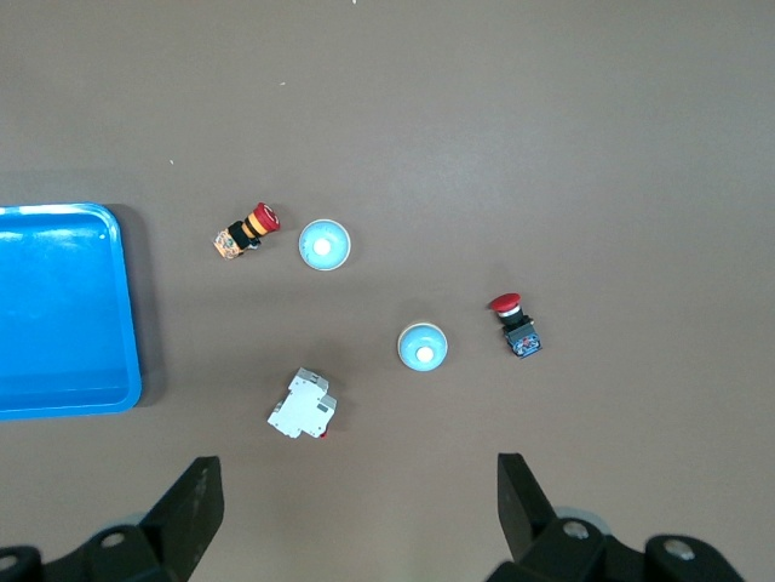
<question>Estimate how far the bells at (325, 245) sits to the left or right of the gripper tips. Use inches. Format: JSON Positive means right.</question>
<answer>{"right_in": -2.5}</answer>
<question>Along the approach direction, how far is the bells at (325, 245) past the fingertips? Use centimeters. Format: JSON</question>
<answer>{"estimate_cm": 40.6}</answer>
